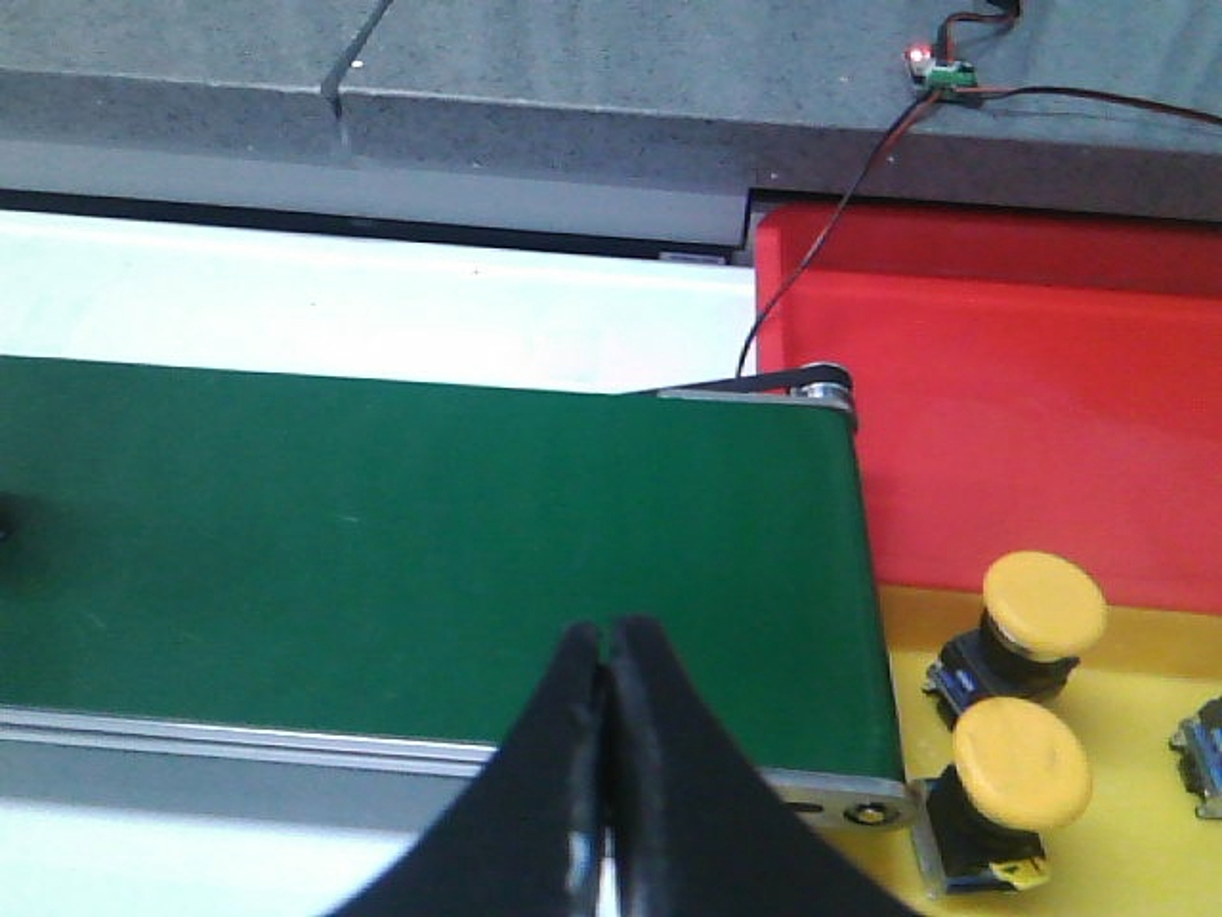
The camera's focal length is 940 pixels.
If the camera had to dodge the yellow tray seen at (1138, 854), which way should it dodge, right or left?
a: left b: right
a
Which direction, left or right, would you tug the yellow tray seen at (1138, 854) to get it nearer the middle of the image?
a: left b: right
a
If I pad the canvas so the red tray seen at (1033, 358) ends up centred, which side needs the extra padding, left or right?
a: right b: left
a
